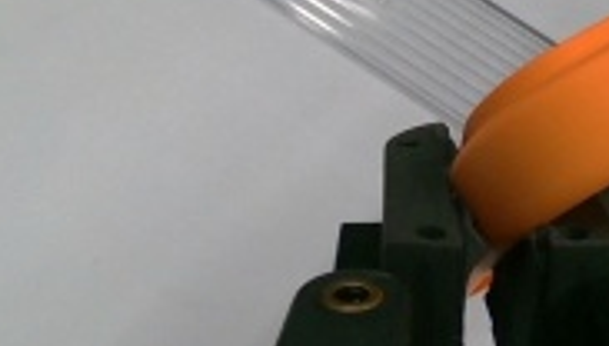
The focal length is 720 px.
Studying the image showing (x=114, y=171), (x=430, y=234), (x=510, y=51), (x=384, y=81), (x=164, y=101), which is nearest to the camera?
(x=430, y=234)

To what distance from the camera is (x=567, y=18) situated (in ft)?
1.330

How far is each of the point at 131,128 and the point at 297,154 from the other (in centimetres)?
7.0

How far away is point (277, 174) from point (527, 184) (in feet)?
0.771

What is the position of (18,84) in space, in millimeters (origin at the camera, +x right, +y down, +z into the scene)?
(-117, -37, 326)

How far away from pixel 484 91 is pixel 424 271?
294 mm

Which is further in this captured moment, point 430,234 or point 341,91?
point 341,91

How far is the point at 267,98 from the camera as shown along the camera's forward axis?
0.342 metres

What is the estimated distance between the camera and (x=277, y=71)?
35.1cm

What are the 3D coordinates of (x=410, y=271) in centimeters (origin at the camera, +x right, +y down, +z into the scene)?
(1.3, 1.1, 8.3)

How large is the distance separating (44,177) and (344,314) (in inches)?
9.83

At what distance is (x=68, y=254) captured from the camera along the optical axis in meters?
0.285

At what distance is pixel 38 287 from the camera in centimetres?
27.6

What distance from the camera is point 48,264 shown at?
28.1 cm

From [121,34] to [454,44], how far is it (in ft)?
0.539

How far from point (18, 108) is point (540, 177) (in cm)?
27.6

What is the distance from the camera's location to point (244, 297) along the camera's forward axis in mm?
283

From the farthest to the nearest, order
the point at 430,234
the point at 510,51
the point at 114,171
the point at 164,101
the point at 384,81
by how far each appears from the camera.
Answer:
1. the point at 510,51
2. the point at 384,81
3. the point at 164,101
4. the point at 114,171
5. the point at 430,234

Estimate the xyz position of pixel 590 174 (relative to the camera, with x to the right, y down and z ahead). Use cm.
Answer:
(3.4, 0.0, 8.3)

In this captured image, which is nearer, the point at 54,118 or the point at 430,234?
the point at 430,234

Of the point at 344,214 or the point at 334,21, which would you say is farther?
the point at 334,21

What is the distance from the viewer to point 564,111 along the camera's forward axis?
0.273ft

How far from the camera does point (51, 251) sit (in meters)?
0.285
